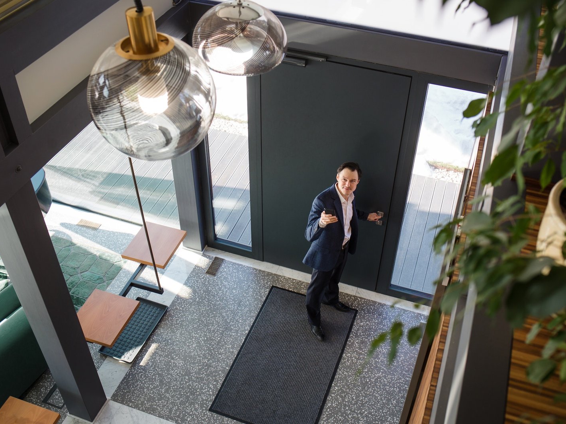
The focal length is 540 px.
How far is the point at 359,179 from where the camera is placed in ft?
13.4

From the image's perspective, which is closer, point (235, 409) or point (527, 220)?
point (527, 220)

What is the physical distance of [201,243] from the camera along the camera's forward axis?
17.4 feet

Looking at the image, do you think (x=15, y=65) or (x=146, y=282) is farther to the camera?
(x=146, y=282)

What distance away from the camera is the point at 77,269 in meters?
5.16

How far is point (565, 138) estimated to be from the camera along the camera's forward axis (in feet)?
4.36

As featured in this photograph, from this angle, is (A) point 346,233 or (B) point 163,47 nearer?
(B) point 163,47

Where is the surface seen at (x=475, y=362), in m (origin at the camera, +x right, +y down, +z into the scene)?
(0.34, 0.27, 0.94)

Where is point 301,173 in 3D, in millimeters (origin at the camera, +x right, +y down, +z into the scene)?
(158, -327, 4505)

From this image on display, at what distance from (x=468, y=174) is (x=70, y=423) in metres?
3.29

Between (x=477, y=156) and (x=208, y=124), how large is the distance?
191 cm

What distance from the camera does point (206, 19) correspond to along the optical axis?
205 cm

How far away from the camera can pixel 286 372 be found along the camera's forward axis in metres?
4.34

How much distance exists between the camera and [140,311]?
4761 mm

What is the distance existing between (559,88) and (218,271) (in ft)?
15.3

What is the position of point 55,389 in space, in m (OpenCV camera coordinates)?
(-1.75, 1.36, 4.16)

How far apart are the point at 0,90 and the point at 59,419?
2.64 meters

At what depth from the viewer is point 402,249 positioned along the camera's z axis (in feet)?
15.2

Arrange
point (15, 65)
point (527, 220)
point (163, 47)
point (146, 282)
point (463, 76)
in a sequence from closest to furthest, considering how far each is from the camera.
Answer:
point (527, 220), point (163, 47), point (15, 65), point (463, 76), point (146, 282)

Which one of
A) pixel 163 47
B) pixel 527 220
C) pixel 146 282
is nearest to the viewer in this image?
pixel 527 220

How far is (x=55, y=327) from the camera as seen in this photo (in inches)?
130

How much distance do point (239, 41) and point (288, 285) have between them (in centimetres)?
331

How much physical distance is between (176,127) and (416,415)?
1.59 meters
